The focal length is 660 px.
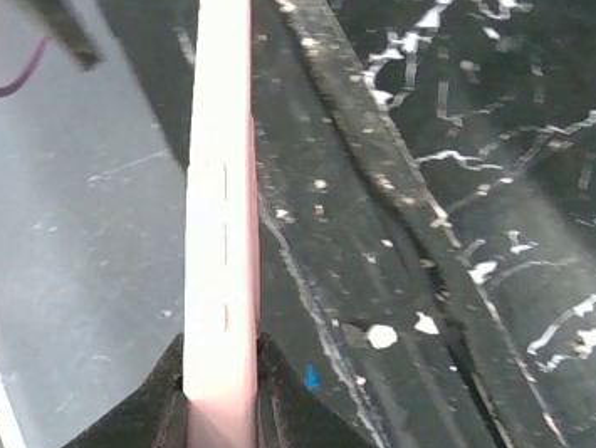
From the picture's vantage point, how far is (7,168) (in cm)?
59.8

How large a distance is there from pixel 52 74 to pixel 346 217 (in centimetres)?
30.1

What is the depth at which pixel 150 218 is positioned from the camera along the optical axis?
0.472 metres

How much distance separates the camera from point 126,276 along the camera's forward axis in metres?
0.499

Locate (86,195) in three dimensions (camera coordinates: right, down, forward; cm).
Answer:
(-17.1, -2.3, 52.0)

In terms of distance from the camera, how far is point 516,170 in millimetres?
305

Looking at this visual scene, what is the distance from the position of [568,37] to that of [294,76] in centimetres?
14.9

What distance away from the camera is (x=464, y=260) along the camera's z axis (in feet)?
1.069

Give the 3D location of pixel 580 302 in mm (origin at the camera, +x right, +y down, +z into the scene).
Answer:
(121, 35, 295)

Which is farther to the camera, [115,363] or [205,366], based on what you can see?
[115,363]

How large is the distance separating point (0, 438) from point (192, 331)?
690 millimetres

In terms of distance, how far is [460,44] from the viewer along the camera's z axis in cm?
31.4

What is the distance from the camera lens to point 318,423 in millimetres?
91

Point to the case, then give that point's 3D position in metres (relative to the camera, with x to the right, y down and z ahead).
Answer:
(222, 237), at (-0.014, 0.002, 0.118)

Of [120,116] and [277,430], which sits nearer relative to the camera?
[277,430]

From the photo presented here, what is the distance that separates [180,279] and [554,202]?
0.257 meters

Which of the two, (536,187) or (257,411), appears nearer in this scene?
(257,411)

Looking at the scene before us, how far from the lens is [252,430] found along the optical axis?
0.101 metres
